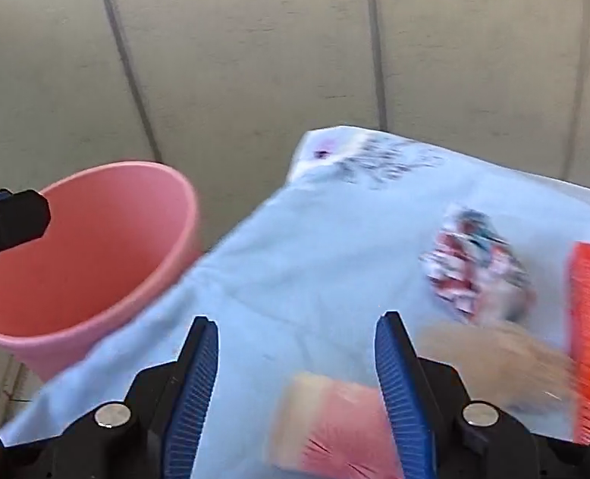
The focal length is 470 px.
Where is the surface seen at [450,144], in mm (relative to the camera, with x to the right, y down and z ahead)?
(283, -171, 808)

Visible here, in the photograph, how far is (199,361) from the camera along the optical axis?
10.5 cm

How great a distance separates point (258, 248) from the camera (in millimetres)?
329

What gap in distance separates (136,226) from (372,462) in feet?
1.190

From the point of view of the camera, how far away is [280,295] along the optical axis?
297mm

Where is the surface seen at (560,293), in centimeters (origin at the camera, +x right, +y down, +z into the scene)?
(16.5, 3.6, 25.7)

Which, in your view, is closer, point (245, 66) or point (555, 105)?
point (245, 66)

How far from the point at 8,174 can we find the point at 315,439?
0.861m

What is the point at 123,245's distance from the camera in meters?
0.481

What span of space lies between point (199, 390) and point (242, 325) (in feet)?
0.599

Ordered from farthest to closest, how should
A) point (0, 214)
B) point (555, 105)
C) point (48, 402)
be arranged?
point (555, 105), point (48, 402), point (0, 214)

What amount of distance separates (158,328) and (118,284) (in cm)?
24.0

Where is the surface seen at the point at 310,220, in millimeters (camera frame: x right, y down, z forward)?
(11, -14, 344)

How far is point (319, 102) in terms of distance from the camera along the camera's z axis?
74.6cm

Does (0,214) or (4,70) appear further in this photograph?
(4,70)

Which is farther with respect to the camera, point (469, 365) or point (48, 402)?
point (48, 402)

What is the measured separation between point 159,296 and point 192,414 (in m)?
0.226

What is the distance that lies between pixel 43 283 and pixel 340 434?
0.370 m

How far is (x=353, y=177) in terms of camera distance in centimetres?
36.8

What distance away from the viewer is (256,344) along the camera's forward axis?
0.273 meters

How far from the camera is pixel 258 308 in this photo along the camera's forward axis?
0.292m

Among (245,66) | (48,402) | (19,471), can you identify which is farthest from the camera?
(245,66)

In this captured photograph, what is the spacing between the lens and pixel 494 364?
17.8 centimetres
